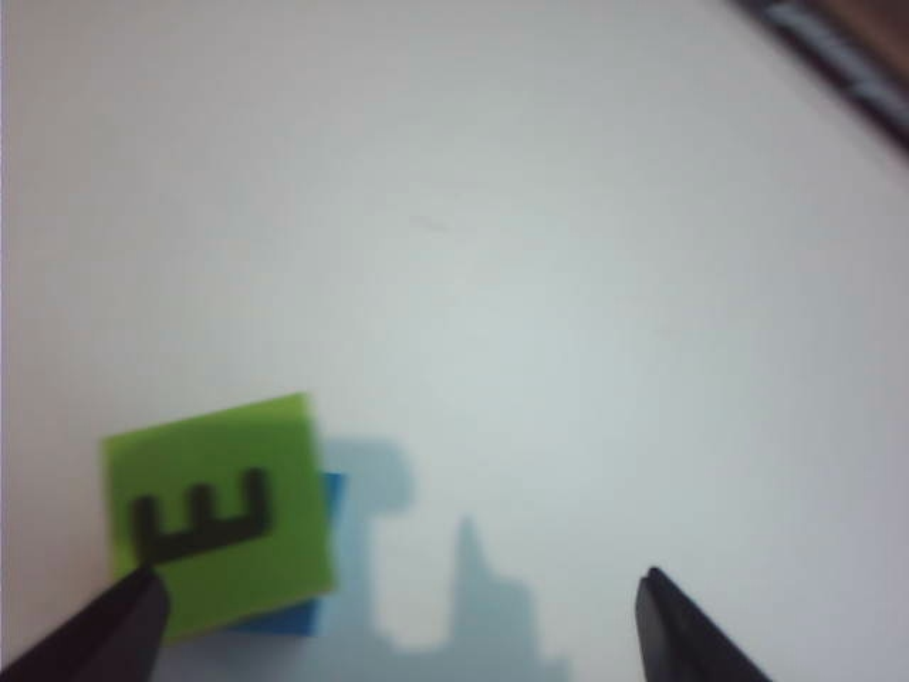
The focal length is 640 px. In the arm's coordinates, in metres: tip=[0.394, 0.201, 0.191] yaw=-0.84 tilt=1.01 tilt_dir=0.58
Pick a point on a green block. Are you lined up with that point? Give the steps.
Green block: at (216, 500)
Spot straight below the gripper: (338, 620)
Error right in the image ~ -0.036 m
Error up in the image ~ 0.023 m
Image right, in the arm's axes = (cos(yaw), sin(yaw)) = (cos(-0.84), sin(-0.84)) = (0.667, -0.745)
Image up, in the arm's axes = (-sin(yaw), cos(yaw)) = (0.745, 0.667)
Move = error right * image right + error up * image up = -0.036 * (0.667, -0.745) + 0.023 * (0.745, 0.667) = (-0.007, 0.042) m
Target = tip + move = (0.394, 0.201) + (-0.007, 0.042) = (0.387, 0.243) m
Length of the move = sqrt((-0.007)**2 + 0.042**2) = 0.043 m
Lined up (within 0.02 m)? 0.043 >= 0.02, so no
